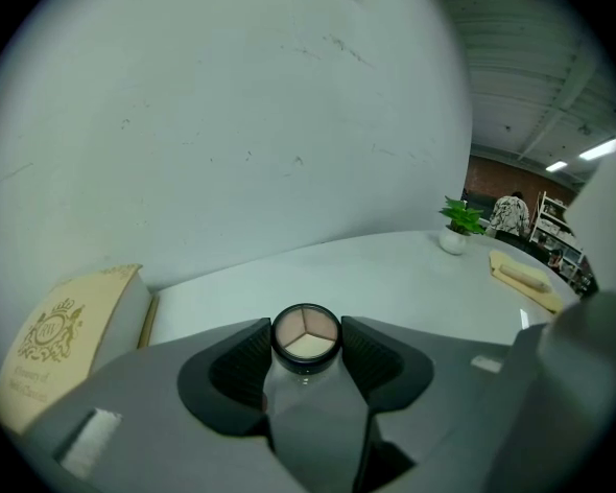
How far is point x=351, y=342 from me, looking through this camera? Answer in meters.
0.087 m.
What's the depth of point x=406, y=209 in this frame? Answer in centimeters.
41.7 cm.
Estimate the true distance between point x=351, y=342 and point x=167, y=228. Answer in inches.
7.4 in.
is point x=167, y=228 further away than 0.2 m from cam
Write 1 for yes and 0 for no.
0
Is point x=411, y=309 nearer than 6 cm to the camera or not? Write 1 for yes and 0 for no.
0
